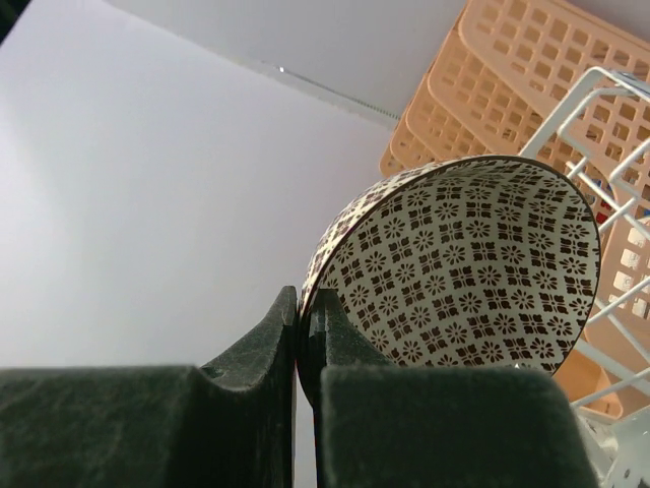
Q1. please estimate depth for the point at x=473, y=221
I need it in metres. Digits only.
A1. 0.174

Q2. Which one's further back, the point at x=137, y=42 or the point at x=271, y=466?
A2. point at x=137, y=42

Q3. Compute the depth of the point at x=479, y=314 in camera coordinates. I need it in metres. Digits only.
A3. 0.185

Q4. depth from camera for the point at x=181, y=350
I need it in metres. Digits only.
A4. 0.584

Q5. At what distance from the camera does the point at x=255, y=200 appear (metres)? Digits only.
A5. 0.634

